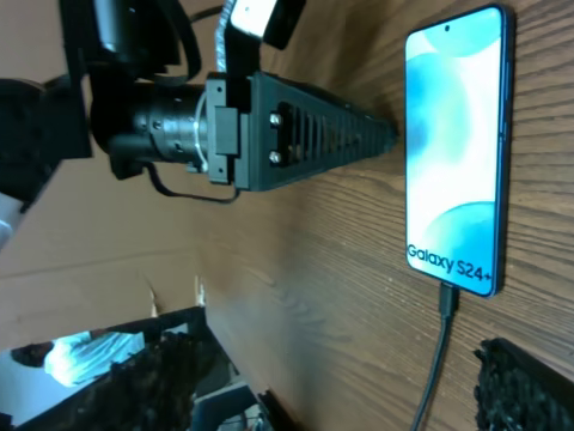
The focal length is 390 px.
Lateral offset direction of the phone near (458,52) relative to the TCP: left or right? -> Right
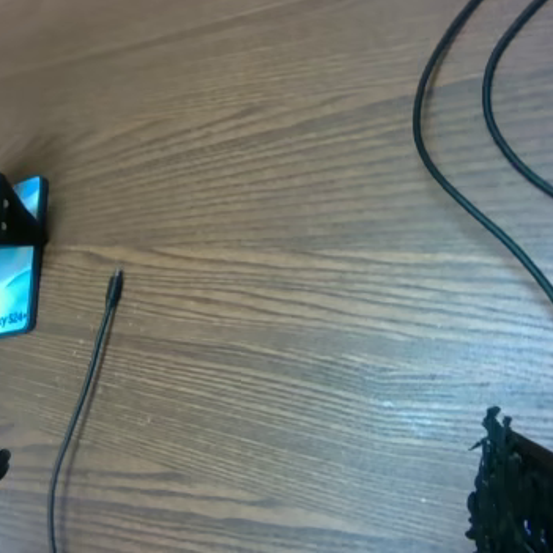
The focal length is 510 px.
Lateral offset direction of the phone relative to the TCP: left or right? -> Left
